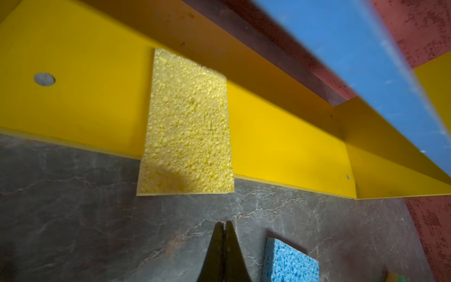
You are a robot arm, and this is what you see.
To fit around the yellow sponge at x=187, y=157, the fingers should spread 0.074 metres.
Lengthwise, the yellow sponge at x=187, y=157 comes in at around 0.119 metres.
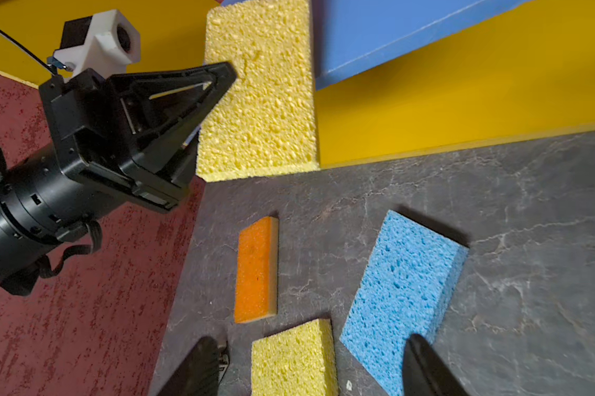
To fit around the blue sponge at x=414, y=267, the fingers should spread 0.076 metres.
